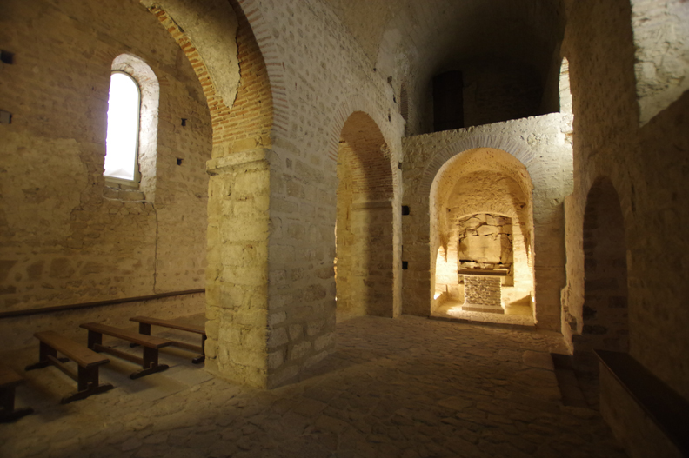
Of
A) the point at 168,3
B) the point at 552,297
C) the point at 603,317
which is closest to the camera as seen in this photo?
the point at 168,3

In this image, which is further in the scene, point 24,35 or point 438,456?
point 24,35

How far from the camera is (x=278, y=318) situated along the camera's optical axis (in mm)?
3475

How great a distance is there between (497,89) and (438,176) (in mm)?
5345

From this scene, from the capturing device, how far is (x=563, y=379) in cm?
417

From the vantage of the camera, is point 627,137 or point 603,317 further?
point 603,317

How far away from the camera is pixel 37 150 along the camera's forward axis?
485 centimetres

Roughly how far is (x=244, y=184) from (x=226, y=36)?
1532 millimetres

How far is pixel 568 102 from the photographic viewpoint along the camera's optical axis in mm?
6516

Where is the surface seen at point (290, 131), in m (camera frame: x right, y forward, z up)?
(-0.62, 3.75, 1.11)

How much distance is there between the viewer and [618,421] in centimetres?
253

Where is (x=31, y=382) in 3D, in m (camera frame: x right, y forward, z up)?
(-3.33, 3.50, -1.64)

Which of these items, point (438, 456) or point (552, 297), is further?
point (552, 297)

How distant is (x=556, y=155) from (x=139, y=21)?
27.1ft

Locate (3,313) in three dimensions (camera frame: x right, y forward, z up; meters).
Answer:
(-4.59, 4.43, -1.13)

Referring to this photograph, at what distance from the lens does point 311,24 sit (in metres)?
4.30

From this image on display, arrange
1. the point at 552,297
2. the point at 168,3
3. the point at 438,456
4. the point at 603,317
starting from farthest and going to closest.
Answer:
1. the point at 552,297
2. the point at 603,317
3. the point at 168,3
4. the point at 438,456

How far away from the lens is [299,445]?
2463mm

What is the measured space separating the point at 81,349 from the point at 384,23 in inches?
277

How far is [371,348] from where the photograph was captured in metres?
4.79

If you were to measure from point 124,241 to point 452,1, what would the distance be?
866 centimetres

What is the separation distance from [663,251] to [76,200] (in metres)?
7.15

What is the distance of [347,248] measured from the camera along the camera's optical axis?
7629 mm
